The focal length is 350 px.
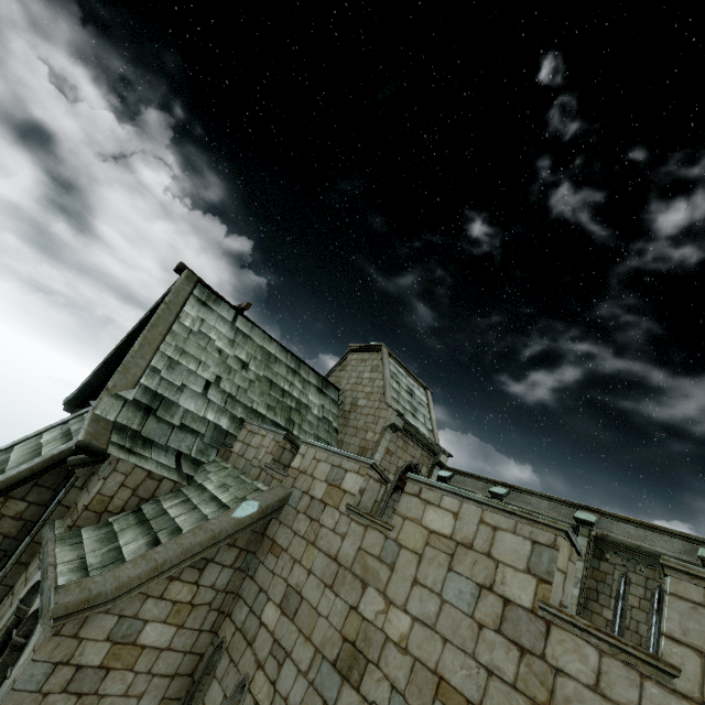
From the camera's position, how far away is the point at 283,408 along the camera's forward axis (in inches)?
542

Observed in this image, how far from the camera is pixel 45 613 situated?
5.02 metres

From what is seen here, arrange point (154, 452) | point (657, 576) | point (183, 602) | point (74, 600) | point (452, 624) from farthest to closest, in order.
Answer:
1. point (657, 576)
2. point (154, 452)
3. point (183, 602)
4. point (74, 600)
5. point (452, 624)

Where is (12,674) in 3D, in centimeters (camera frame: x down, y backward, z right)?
(461, -504, -486)

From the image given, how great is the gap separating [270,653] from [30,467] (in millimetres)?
6481

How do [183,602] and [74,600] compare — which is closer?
[74,600]

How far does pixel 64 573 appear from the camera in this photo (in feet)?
19.5

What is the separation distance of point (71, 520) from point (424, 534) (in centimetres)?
744

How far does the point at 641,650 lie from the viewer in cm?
317

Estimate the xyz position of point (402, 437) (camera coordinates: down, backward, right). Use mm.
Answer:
(3608, -14898, 2118)

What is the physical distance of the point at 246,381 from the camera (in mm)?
12812

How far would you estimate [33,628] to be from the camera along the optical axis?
19.2 ft

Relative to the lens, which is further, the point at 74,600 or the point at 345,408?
the point at 345,408

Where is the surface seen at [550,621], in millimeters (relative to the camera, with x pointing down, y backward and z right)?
(2810, -3678, 2063)

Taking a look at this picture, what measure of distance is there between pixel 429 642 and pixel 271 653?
112 inches

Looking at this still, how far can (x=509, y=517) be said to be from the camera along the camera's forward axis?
4477 millimetres

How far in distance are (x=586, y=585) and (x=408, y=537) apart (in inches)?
521

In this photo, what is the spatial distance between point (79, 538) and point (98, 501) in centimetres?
76

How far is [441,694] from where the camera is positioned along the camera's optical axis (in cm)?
391

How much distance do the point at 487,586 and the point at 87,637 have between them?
5.94 meters

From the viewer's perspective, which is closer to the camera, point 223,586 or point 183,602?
point 183,602

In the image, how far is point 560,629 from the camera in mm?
3592

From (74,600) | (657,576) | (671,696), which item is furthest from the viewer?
(657,576)
